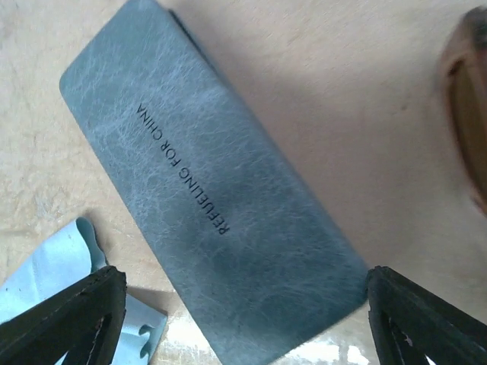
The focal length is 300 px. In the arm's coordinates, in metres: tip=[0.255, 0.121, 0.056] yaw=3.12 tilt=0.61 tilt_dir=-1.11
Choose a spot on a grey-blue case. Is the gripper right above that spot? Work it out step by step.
Grey-blue case: pixel (213, 205)
Spot straight below the gripper: (254, 277)
Offset right in the image ≈ -0.016 m
Offset up in the image ≈ 0.025 m
Image right, in the arm's axes = (cos(yaw), sin(yaw)) = (cos(3.12), sin(3.12)) = (-1.000, 0.022)
Image up, in the arm's axes = (-sin(yaw), cos(yaw)) = (-0.022, -1.000)
Move = offset right × image right + offset up × image up = -0.016 × (-1.000, 0.022) + 0.025 × (-0.022, -1.000) = (0.015, -0.025) m
Goal = tip + move = (0.255, 0.121) + (0.015, -0.025) = (0.270, 0.096) m
Length of the move = √(0.015² + (-0.025)²) = 0.029 m
Lined up (within 0.02 m)? 0.029 ≥ 0.02, so no
